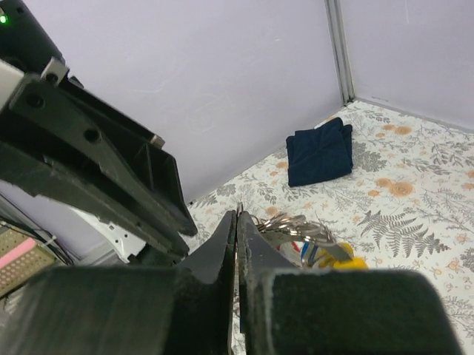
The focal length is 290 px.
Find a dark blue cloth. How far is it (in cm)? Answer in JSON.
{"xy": [320, 151], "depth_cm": 75.8}
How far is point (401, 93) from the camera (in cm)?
81.2
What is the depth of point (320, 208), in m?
0.664
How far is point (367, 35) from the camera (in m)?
0.801
